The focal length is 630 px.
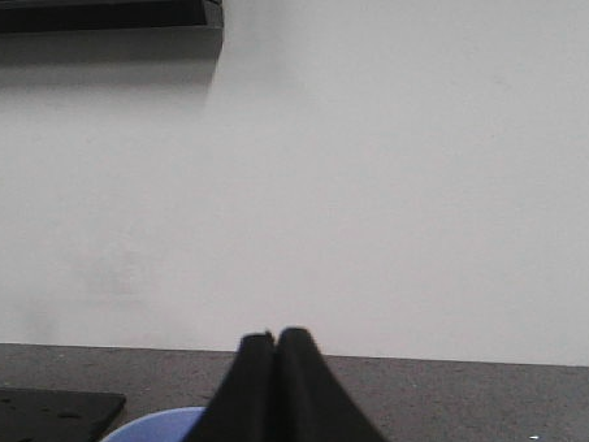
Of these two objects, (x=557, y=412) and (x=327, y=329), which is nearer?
(x=557, y=412)

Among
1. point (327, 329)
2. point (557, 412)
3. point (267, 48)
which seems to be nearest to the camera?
point (557, 412)

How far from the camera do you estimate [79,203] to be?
61.5 centimetres

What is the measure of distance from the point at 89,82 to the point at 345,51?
0.784 ft

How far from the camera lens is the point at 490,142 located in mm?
563

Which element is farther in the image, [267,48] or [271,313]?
[271,313]

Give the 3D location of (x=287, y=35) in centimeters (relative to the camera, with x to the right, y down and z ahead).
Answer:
(-0.6, -16.4, 56.2)

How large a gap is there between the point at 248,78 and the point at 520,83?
0.775 ft

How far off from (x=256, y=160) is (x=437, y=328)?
0.231 metres

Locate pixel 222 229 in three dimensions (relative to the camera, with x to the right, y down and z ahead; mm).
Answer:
(-68, 8, 607)

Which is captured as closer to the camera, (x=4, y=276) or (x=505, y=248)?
(x=505, y=248)

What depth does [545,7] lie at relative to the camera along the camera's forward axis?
53.2 centimetres

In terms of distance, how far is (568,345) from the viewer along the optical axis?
1.955ft

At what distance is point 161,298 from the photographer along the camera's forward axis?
2.060 feet

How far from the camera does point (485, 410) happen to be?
522 millimetres

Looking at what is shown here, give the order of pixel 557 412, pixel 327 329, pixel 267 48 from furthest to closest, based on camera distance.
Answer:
pixel 327 329 → pixel 267 48 → pixel 557 412

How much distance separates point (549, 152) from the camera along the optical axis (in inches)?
22.02

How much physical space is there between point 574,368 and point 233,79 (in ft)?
1.323

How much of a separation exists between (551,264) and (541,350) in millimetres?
82

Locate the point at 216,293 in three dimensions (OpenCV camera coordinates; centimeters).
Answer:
(-7.6, 7.0, 62.1)

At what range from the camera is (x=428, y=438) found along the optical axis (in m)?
0.486

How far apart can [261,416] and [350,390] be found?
19.12 inches

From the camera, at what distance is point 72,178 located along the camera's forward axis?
24.05 inches
